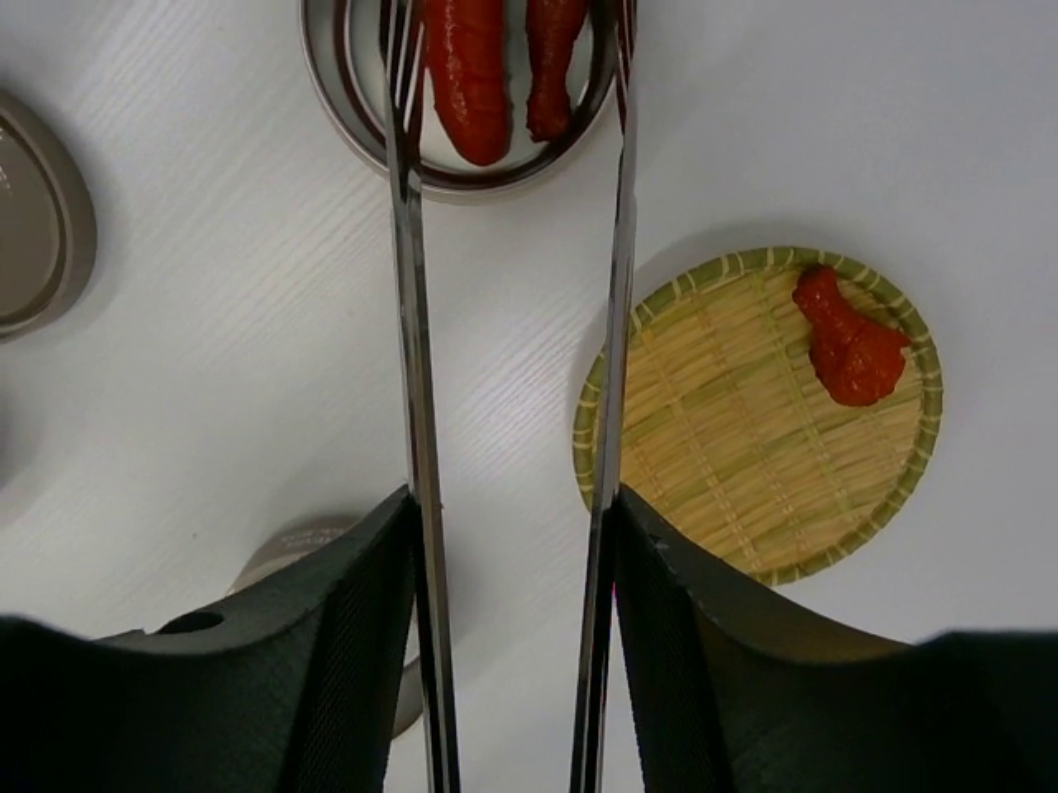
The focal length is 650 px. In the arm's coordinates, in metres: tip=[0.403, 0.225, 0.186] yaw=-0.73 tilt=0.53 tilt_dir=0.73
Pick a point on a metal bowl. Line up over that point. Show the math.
Metal bowl: at (339, 28)
Spot straight below the gripper: (493, 326)
Error right in the picture ≈ -0.057 m
Error up in the picture ≈ 0.119 m
Picture right, in the arm's axes = (cos(yaw), sin(yaw)) = (cos(-0.73), sin(-0.73)) = (0.745, -0.667)
Picture up, in the arm's axes = (-sin(yaw), cos(yaw)) = (0.667, 0.745)
Move = error right × picture right + error up × picture up = -0.057 × (0.745, -0.667) + 0.119 × (0.667, 0.745) = (0.037, 0.127) m
Goal = tip + move = (0.403, 0.225) + (0.037, 0.127) = (0.440, 0.352) m
Distance to move = √(0.037² + 0.127²) = 0.132 m
Lined up before moving (within 0.02 m)? 0.132 ≥ 0.02, so no
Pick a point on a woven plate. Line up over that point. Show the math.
Woven plate: at (781, 478)
Spot straight below the gripper: (493, 326)
Error right in the picture ≈ 0.146 m
Error up in the picture ≈ -0.077 m
Picture right, in the arm's axes = (cos(yaw), sin(yaw)) = (cos(-0.73), sin(-0.73)) = (0.745, -0.667)
Picture up, in the arm's axes = (-sin(yaw), cos(yaw)) = (0.667, 0.745)
Move = error right × picture right + error up × picture up = 0.146 × (0.745, -0.667) + (-0.077) × (0.667, 0.745) = (0.057, -0.155) m
Goal = tip + move = (0.403, 0.225) + (0.057, -0.155) = (0.460, 0.070) m
Distance to move = √(0.057² + (-0.155)²) = 0.165 m
Lined up before moving (within 0.02 m)? 0.165 ≥ 0.02, so no
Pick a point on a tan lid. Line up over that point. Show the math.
Tan lid: at (45, 202)
Spot straight below the gripper: (493, 326)
Error right in the picture ≈ -0.188 m
Error up in the picture ≈ 0.056 m
Picture right, in the arm's axes = (cos(yaw), sin(yaw)) = (cos(-0.73), sin(-0.73)) = (0.745, -0.667)
Picture up, in the arm's axes = (-sin(yaw), cos(yaw)) = (0.667, 0.745)
Move = error right × picture right + error up × picture up = -0.188 × (0.745, -0.667) + 0.056 × (0.667, 0.745) = (-0.103, 0.167) m
Goal = tip + move = (0.403, 0.225) + (-0.103, 0.167) = (0.300, 0.392) m
Distance to move = √((-0.103)² + 0.167²) = 0.196 m
Lined up before moving (within 0.02 m)? 0.196 ≥ 0.02, so no
